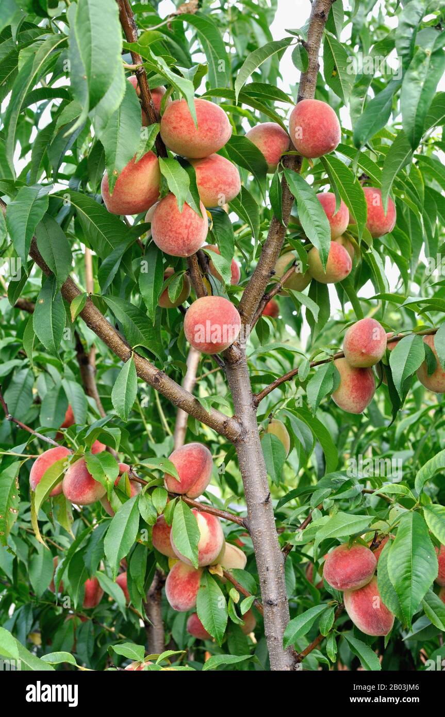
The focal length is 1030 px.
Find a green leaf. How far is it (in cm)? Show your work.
Position in the image: (412, 564)
Opposite edges: (409, 625), (413, 513)
Apparent span = sqrt((413 - 409)^2 + (625 - 513)^2) = 112 px
Real span: about 11.0 cm
Distance from the camera = focal length * real span / apparent span = 1030 * 11.0 / 112 = 101.2 cm
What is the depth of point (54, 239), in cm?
116.9
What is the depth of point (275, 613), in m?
1.208
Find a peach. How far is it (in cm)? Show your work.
Position in the image: (192, 133)
Opposite edges: (160, 127), (231, 130)
Apparent span = sqrt((231 - 160)^2 + (130 - 127)^2) = 71 px
Real span: about 7.6 cm
Distance from the camera = focal length * real span / apparent span = 1030 * 7.6 / 71 = 110.3 cm
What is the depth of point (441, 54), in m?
0.973
